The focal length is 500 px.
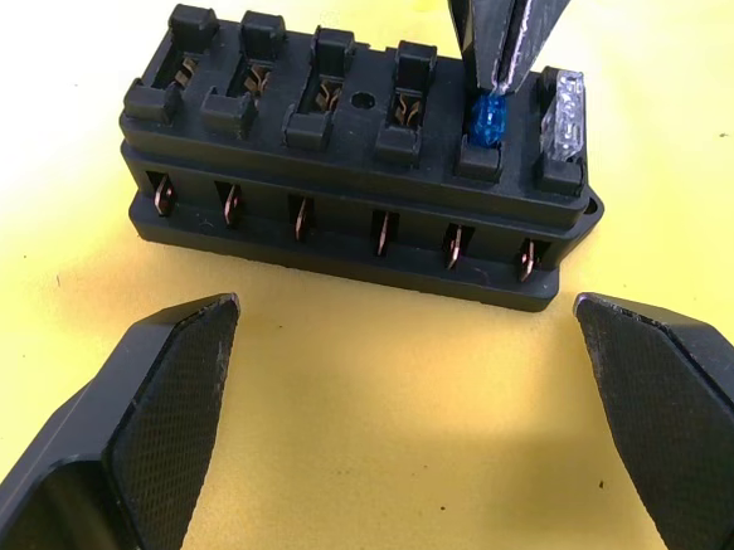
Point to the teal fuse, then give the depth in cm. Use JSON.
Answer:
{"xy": [486, 121], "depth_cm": 8.6}

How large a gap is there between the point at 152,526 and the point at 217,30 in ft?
0.30

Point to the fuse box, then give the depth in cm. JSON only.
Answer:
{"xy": [360, 173], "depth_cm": 8.9}

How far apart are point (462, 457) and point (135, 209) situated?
0.278 feet

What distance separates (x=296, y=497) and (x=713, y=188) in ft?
0.41

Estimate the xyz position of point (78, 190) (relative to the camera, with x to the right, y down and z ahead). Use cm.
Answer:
(-6.9, -2.0, 11.7)

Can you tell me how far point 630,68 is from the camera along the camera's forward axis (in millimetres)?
147

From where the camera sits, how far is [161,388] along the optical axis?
0.217ft

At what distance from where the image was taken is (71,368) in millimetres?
97

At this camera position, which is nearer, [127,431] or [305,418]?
[127,431]

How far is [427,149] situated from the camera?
0.297 feet

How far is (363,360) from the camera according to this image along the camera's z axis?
10.1 cm

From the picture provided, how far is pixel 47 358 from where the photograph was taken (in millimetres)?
98

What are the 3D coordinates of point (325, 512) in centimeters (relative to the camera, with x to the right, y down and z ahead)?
(-0.7, 4.2, 8.7)

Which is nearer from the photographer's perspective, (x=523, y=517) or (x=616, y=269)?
(x=523, y=517)

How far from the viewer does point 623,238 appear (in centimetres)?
11.9

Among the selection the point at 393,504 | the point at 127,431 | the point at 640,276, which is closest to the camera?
the point at 127,431

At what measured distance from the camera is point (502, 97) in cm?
8.8

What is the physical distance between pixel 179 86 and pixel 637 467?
0.11 m
